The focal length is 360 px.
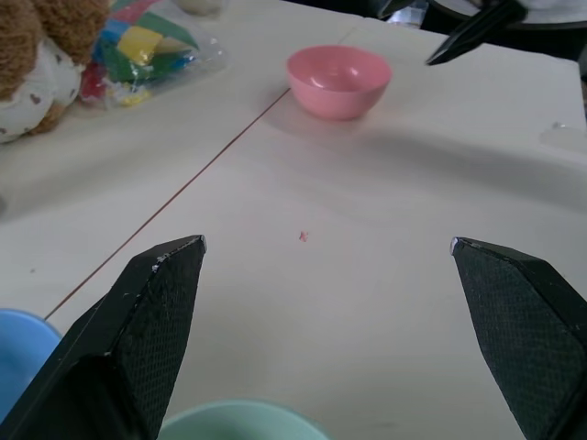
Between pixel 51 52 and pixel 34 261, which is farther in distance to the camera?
pixel 51 52

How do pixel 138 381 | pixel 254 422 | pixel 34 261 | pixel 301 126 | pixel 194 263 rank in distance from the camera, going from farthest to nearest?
1. pixel 301 126
2. pixel 34 261
3. pixel 254 422
4. pixel 194 263
5. pixel 138 381

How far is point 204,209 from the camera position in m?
0.314

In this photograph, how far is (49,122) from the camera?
1.176 feet

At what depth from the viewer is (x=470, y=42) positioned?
290mm

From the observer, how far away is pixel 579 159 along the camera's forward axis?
407 mm

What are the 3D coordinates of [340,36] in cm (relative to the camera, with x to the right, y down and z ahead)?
(8.1, -31.0, 59.6)

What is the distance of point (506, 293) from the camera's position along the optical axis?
0.077m

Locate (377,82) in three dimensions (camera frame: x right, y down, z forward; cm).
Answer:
(10.2, -16.9, 43.3)

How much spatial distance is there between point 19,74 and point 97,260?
0.569 feet

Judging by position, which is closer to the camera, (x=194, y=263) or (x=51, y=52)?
(x=194, y=263)

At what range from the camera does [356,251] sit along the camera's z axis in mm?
291

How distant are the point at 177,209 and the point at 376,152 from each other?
0.213 meters

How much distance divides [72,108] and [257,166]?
225 mm

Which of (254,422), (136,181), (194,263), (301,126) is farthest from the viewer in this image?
(301,126)

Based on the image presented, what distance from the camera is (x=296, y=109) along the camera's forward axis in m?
0.433

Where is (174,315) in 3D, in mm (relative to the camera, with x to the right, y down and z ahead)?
(-25, 20, 78)

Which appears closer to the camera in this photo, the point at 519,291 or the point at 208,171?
the point at 519,291

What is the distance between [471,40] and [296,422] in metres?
0.306

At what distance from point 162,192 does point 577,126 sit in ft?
1.674

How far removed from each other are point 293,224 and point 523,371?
24.4 centimetres

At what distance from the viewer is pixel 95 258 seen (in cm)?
27.1

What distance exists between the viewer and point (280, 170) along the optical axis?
35.6 cm
